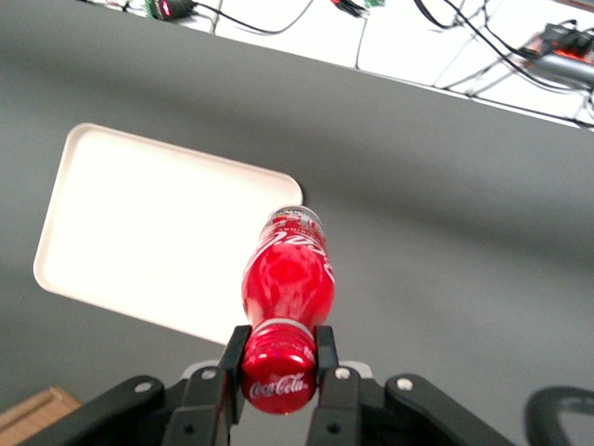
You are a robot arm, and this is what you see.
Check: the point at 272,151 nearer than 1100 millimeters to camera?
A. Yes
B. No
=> A
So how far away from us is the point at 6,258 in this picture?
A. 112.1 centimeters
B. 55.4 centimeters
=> B
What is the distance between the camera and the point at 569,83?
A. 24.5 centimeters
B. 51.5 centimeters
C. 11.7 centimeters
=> B
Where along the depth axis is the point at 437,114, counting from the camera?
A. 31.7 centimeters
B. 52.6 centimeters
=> B
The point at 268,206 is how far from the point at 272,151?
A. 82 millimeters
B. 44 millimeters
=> A
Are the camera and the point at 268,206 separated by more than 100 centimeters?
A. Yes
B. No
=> B
